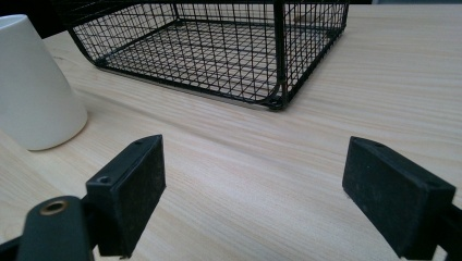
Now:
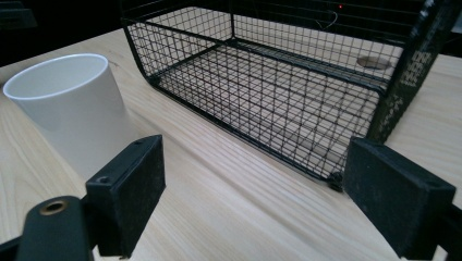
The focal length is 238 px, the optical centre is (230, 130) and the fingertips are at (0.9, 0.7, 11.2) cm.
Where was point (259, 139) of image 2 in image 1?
[200, 86]
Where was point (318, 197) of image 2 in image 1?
[257, 119]
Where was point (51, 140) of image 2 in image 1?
out of view
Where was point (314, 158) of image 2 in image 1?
[251, 90]
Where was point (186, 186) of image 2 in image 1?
[134, 135]
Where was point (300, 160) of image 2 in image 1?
[238, 93]
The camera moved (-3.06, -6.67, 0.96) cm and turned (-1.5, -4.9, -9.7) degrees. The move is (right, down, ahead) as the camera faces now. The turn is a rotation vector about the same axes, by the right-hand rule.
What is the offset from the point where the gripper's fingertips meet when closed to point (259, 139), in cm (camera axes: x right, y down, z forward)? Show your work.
Same point in image 1: (200, 86)
Lens distortion: small
Corrected for the turn = (200, 86) rotated by (1.5, 4.9, 9.7) degrees = (229, 77)
Parallax in y = 77 - 139 = -62 px
Pixels from centre = 77 - 130 = -53 px
Depth = (focal length * move down - pixels from centre * move ahead) / parallax = (238 * (-6.67) - (-53) * 0.96) / (-62) = (-1587.46 - (-50.88)) / (-62) = -1536.58 / (-62) = 24.8 cm
Right of the camera = (x - centre x) * depth / focal length = (259 - 230) * 24.8 / 238 = 3.0 cm
Down from the camera = (y - centre y) * depth / focal length = (139 - 130) * 24.8 / 238 = 0.9 cm
Offset = (right, down, depth) - fingertips = (3.0, 0.9, 24.8) - (0.9, 0.7, 11.2) = (2.1, 0.2, 13.6) cm
Between the fingers? no
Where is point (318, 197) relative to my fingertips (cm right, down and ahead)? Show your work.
Same point in image 1: (257, 119)
Lens distortion: small
Corrected for the turn = (257, 119) rotated by (1.5, 4.9, 9.7) degrees = (280, 119)
Parallax in y = 119 - 197 = -78 px
Pixels from centre = 119 - 130 = -11 px
Depth = (focal length * move down - pixels from centre * move ahead) / parallax = (238 * (-6.67) - (-11) * 0.96) / (-78) = (-1587.46 - (-10.56)) / (-78) = -1576.9 / (-78) = 20.2 cm
Right of the camera = (x - centre x) * depth / focal length = (318 - 230) * 20.2 / 238 = 7.5 cm
Down from the camera = (y - centre y) * depth / focal length = (197 - 130) * 20.2 / 238 = 5.7 cm
Offset = (right, down, depth) - fingertips = (7.5, 5.7, 20.2) - (0.9, 0.7, 11.2) = (6.6, 5.0, 9.0) cm
Between the fingers? no
